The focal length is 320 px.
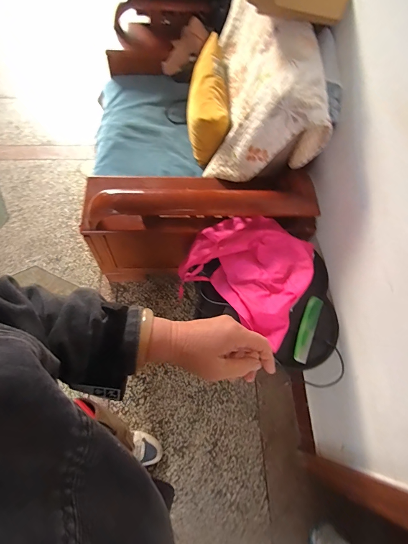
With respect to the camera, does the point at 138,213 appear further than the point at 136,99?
No

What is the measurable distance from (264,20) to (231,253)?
2.609 feet

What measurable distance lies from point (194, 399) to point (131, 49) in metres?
1.78

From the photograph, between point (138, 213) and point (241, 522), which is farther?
point (241, 522)

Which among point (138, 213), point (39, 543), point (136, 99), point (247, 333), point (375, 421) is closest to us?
point (39, 543)

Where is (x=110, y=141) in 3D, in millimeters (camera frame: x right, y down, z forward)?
(-428, -599, 1386)

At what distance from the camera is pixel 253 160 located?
1.04m

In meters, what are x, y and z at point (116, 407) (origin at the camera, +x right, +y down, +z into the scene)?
(-0.372, 0.569, 1.368)

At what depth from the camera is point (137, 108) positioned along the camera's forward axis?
1.46m

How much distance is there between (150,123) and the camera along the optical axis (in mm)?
1438

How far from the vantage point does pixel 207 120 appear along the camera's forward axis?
1.16m

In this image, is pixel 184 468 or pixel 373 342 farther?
pixel 184 468

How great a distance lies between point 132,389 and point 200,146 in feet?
3.56

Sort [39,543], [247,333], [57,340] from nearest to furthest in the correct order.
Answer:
[39,543], [57,340], [247,333]

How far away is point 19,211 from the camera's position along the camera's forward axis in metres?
1.74

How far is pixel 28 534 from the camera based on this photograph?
0.526 ft

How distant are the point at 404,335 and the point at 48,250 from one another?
1595 mm

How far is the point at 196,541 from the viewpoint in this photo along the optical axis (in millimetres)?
1262

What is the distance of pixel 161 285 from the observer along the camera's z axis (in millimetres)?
1611

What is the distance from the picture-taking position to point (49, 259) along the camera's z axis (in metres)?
1.64

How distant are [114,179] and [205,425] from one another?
1.09 meters

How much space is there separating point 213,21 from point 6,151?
1466 mm

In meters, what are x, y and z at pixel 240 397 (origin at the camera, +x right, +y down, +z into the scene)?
(0.160, 0.555, 1.463)
